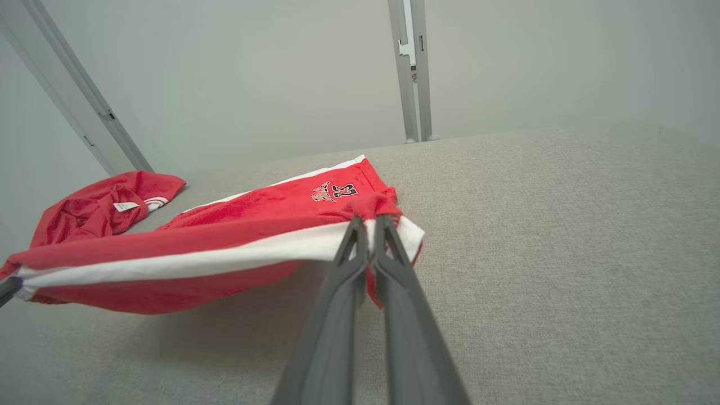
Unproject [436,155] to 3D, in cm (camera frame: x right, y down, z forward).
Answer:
(12.0, -7.4, 44.0)

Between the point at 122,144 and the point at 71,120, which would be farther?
the point at 122,144

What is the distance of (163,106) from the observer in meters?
0.879

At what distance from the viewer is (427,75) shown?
2.355 feet

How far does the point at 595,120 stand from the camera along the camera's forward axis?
69.6cm

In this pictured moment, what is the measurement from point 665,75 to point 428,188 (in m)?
0.719

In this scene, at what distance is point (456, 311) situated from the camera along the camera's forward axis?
0.746 ft

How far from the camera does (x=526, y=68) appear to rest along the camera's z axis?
26.05 inches

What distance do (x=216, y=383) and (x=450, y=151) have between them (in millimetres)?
417

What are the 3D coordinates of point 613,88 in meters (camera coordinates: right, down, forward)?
(0.609, -0.274, 0.646)

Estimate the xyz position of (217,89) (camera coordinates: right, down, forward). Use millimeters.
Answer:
(-428, -338, 820)

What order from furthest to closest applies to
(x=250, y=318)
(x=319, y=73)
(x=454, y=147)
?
1. (x=319, y=73)
2. (x=454, y=147)
3. (x=250, y=318)

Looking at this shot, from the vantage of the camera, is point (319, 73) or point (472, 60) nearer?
point (472, 60)

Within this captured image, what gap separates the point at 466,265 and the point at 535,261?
0.197ft

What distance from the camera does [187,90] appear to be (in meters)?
0.834

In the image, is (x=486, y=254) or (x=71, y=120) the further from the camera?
(x=71, y=120)

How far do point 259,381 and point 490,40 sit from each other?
77.8cm

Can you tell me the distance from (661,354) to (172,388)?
0.374 meters

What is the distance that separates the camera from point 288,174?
0.490m

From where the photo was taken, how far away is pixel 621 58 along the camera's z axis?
1.994 ft

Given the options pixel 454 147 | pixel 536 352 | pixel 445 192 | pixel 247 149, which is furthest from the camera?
pixel 247 149

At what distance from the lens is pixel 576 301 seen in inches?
8.39
